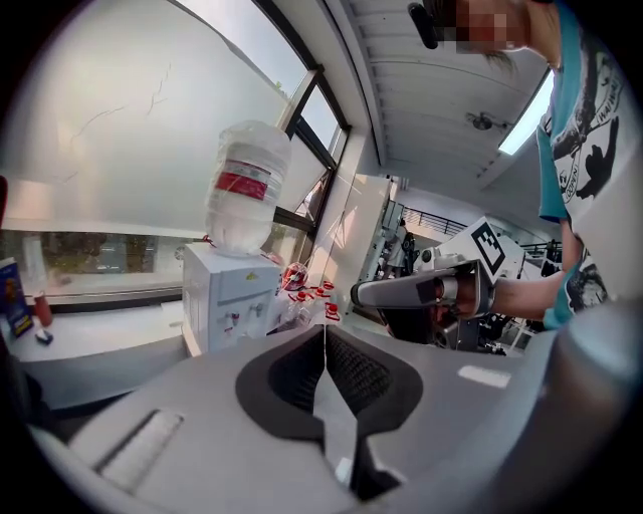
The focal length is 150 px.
what depth is the point at (383, 167) at
[m]
2.613 meters

Which one is deeper in the image, the point at (376, 304) or the point at (328, 275)?
the point at (328, 275)

how far past the point at (364, 287) is the point at (286, 316), depth-wise
[m]
1.039 meters

does the camera sit more than 2.6 meters from the point at (404, 190)
(Y/N)
Y

Could you estimate how far the point at (203, 162) is from the camera, in m?
0.652 meters

